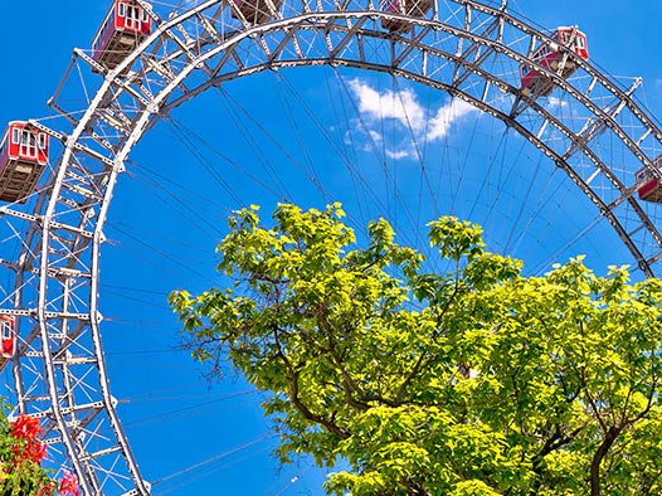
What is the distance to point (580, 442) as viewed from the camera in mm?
15405

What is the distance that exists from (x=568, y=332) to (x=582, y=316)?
12.7 inches

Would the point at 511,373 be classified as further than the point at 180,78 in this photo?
No

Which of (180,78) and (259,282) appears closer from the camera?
(259,282)

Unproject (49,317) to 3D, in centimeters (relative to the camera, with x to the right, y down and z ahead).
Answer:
(-736, 181, 3038)

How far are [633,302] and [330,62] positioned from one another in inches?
973

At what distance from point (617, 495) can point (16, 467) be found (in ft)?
39.4

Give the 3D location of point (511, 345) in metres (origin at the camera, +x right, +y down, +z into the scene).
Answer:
(2.07, 1.14, 13.84)

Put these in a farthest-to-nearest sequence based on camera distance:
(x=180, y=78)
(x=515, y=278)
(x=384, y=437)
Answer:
(x=180, y=78) → (x=515, y=278) → (x=384, y=437)

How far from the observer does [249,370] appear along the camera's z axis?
565 inches

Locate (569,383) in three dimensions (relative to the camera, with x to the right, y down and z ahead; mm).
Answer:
(2786, 1600, 14095)

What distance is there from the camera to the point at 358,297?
14516 millimetres

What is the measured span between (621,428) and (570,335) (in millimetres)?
1233

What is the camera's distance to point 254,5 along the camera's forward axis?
1434 inches

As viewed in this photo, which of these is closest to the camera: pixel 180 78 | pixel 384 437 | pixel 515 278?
pixel 384 437

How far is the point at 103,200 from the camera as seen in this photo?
3181 cm

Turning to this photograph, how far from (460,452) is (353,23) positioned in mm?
27292

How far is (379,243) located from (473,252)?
1.20 meters

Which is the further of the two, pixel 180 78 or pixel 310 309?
pixel 180 78

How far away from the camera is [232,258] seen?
1449cm

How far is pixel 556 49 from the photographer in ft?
139

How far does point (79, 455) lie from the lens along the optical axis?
95.8ft

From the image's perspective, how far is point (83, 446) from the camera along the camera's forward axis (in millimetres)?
29552
